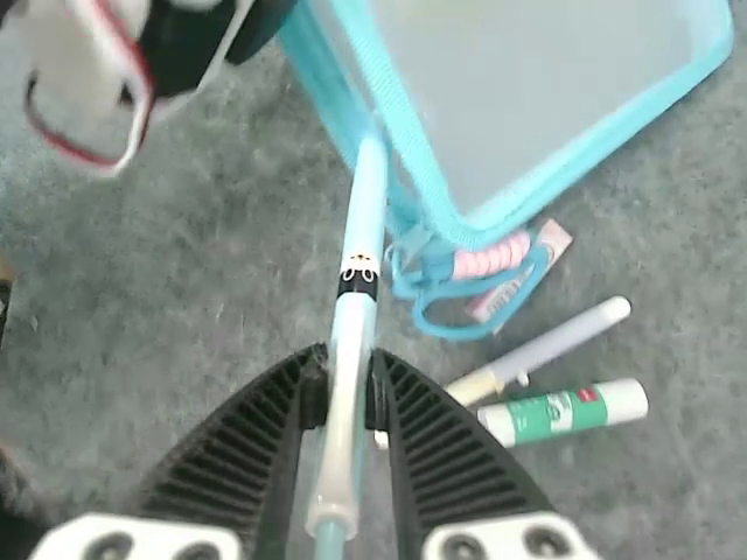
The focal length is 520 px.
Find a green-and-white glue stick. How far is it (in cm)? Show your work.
Pixel: (545, 417)
Edges: (559, 392), (568, 433)
Size in pixels = √((568 - 559)² + (433 - 392)²) = 42 px
Physical size ≈ 1.9 cm
Distance from the camera = focal length × physical size / size in pixels = 520 × 1.9 / 42 = 23.5 cm
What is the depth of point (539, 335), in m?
0.266
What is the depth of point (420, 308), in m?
0.246
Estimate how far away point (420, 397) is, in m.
0.115
